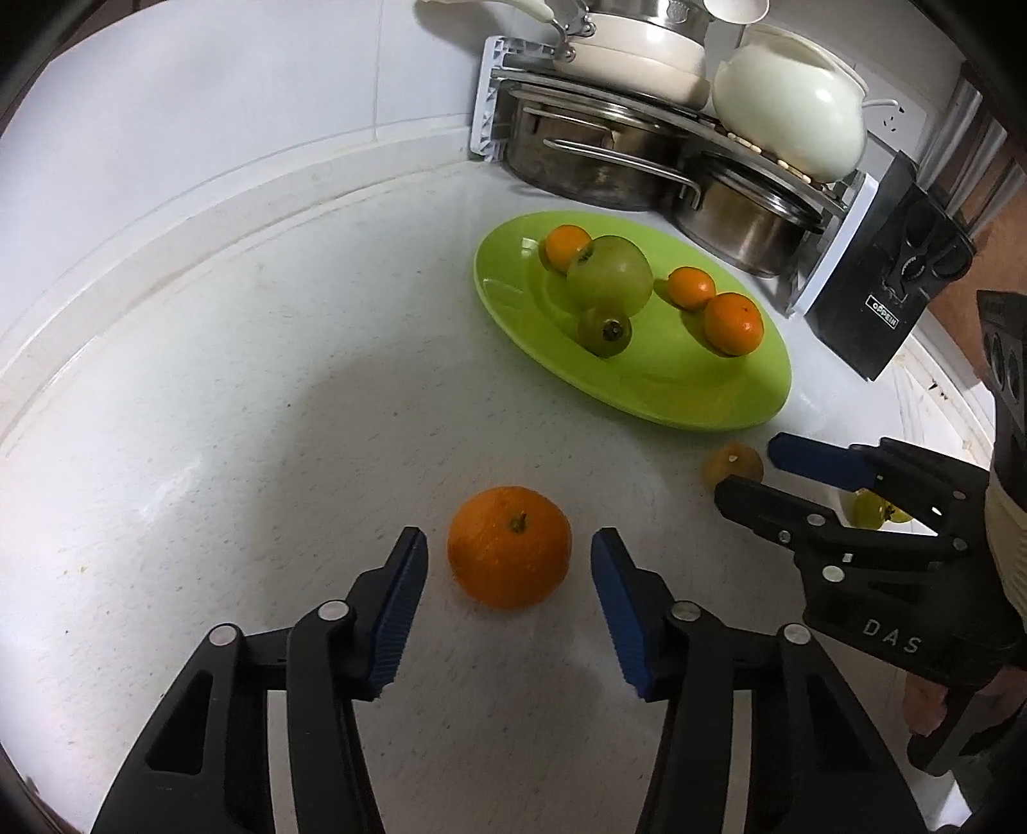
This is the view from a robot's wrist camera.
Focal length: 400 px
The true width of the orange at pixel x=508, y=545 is 1.5 inches.
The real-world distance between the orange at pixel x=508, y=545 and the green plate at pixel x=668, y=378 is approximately 5.6 inches.
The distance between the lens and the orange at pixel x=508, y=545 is 4.4 inches.
